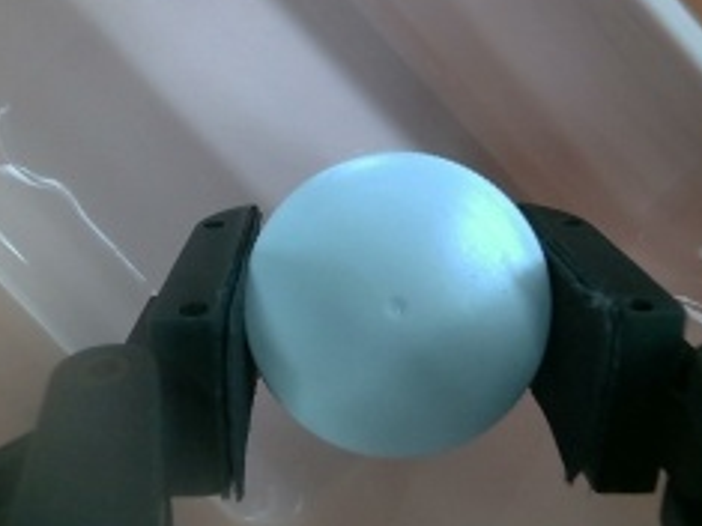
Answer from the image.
Q: Does the white ball at pixel <395, 279> measure wider than 2cm across?
A: Yes
B: No
A: A: Yes
Q: depth from camera for the white ball at pixel <395, 279>
A: 18cm
B: 12cm
C: 8cm
D: 28cm
A: C: 8cm
